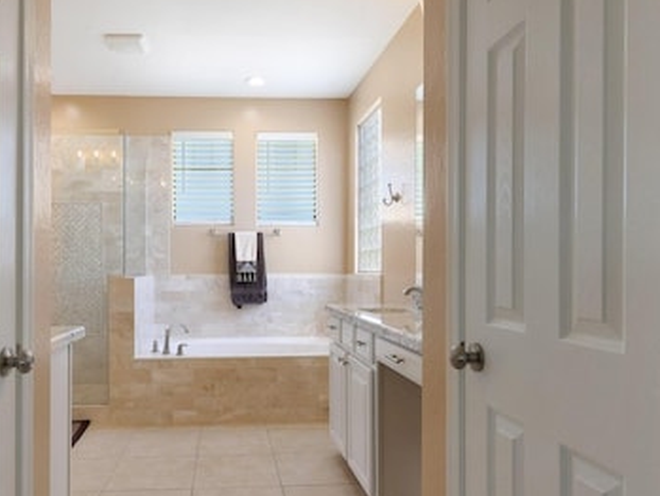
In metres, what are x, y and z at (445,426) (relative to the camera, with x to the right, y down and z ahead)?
(0.28, 0.45, 1.39)

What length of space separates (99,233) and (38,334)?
326 centimetres

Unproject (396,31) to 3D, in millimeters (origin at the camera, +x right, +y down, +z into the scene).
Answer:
(381, -1336, 3489)

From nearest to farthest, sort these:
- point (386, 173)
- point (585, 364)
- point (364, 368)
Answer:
point (585, 364)
point (364, 368)
point (386, 173)

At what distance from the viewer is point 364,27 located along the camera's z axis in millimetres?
3414

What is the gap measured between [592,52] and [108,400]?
3768 mm

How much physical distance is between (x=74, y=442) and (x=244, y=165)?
2.63 m

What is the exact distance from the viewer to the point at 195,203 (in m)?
4.62

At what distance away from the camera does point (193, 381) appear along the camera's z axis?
3.70 meters

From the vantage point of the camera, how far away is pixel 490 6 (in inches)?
48.1

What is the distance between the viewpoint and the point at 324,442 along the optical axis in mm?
3402

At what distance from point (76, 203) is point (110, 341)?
1.35 m

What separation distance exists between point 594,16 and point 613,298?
16.7 inches

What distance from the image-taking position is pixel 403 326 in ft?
7.50

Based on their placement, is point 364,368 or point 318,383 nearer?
point 364,368

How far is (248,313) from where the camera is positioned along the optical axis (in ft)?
15.2

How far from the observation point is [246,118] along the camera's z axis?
185 inches

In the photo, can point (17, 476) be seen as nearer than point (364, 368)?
Yes

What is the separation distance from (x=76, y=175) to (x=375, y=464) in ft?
11.4

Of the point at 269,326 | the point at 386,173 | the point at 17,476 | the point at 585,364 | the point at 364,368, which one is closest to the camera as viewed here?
the point at 585,364

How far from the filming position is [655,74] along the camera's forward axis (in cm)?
76

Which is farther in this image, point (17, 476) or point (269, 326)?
point (269, 326)

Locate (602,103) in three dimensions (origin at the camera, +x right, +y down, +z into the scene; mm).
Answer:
(391, -210, 868)
